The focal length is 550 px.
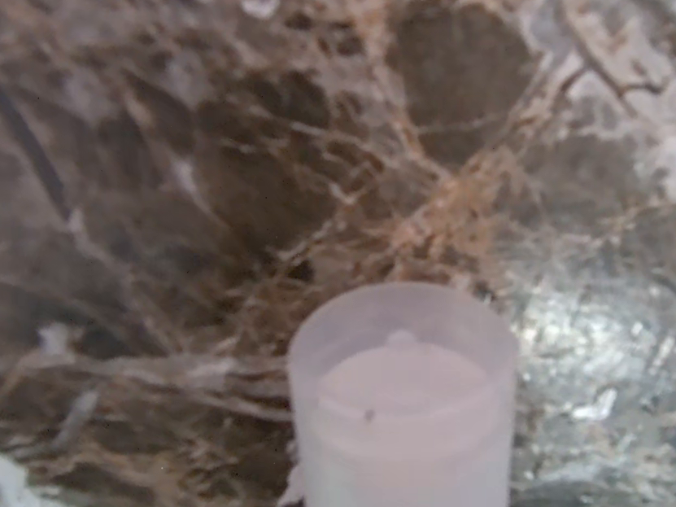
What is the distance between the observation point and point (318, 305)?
0.241ft

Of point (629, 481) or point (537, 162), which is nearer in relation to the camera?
point (537, 162)

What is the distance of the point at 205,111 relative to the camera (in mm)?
64

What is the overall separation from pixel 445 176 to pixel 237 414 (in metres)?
0.044

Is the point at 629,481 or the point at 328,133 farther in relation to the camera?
the point at 629,481

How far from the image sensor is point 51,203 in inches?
2.75

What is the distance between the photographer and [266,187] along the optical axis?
0.067m

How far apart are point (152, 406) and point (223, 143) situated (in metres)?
0.038

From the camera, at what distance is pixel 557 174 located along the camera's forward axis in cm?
6.5

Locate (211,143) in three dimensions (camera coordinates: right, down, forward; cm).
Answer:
(-1.4, -1.2, 6.6)

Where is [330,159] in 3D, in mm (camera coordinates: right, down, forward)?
(-1, -10, 66)

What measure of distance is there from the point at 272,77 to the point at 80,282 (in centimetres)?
3.5

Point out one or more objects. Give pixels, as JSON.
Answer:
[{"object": "glue stick", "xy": [403, 428]}]

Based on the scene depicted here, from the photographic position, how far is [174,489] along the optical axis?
8.8cm

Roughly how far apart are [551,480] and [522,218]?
0.045 meters

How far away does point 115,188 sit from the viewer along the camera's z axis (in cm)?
6.9

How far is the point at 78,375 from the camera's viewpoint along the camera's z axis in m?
0.079
